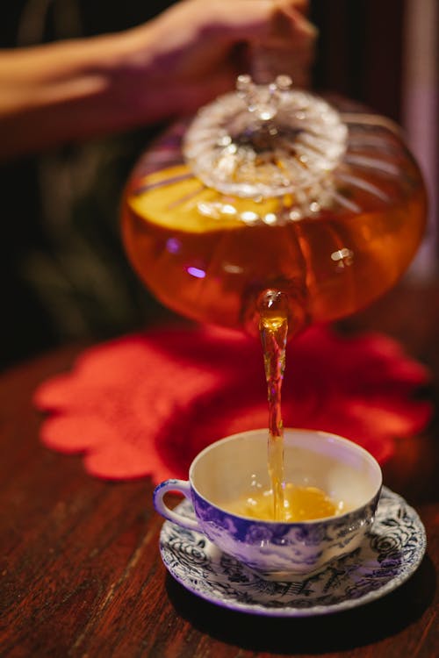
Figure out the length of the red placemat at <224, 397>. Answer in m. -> 0.268 m
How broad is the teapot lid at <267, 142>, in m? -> 0.099 m
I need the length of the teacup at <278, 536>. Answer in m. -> 0.117 m
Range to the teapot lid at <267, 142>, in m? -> 0.757 m
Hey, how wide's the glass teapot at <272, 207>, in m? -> 0.184 m
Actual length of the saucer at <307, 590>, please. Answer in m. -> 0.126 m
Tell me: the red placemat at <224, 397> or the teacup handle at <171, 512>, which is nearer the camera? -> the teacup handle
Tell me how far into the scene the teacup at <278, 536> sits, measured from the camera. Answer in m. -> 0.604 m
